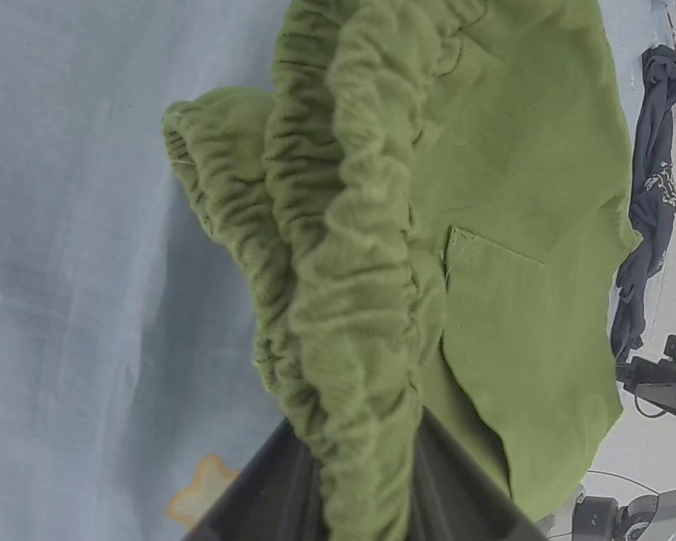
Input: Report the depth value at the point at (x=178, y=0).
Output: About 7cm.
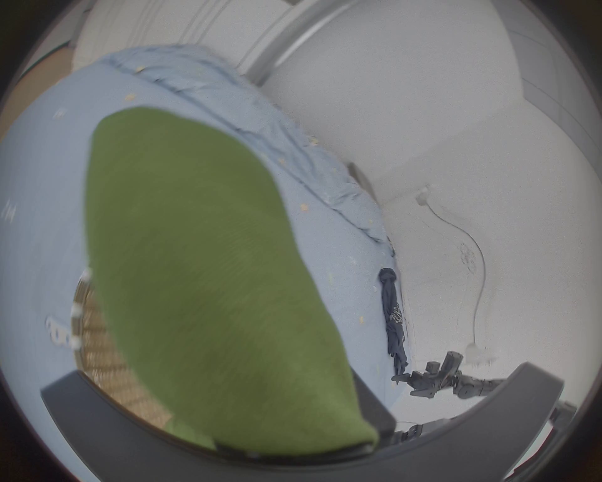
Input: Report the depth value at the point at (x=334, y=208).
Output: About 69cm.
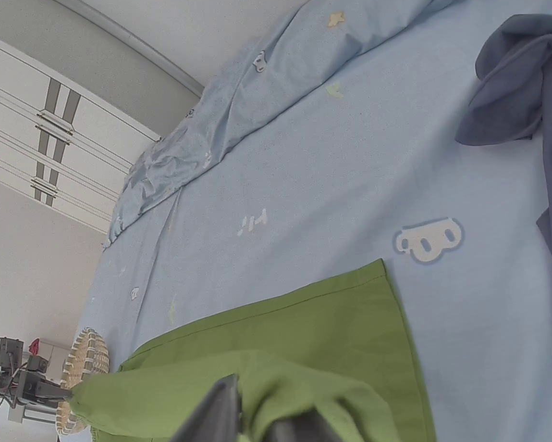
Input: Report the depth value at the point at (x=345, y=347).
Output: About 17cm.
